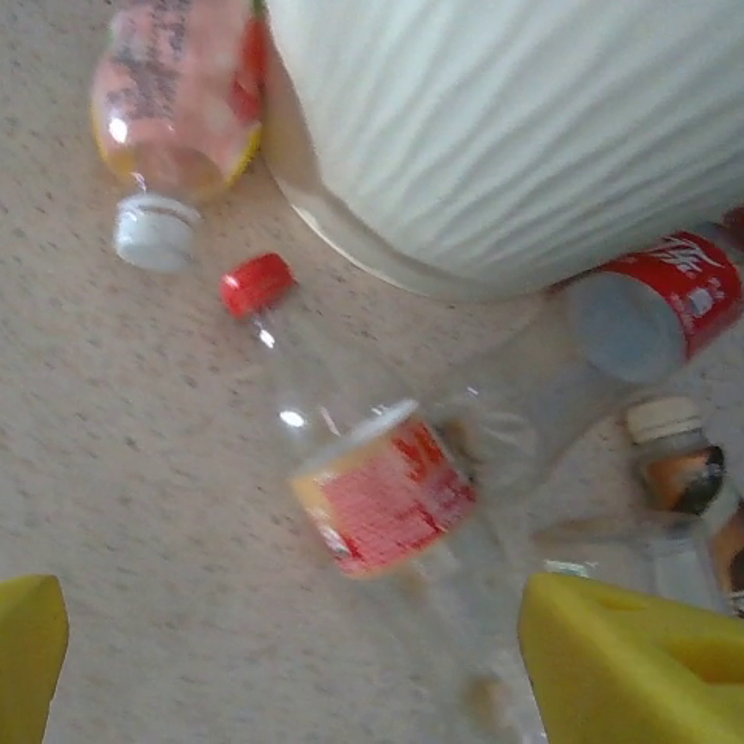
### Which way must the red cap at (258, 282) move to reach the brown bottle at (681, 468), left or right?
Right.

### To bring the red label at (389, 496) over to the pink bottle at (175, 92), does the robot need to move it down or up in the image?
Up.

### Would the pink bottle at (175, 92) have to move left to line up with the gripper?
No.

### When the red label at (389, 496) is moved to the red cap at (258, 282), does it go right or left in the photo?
Left.

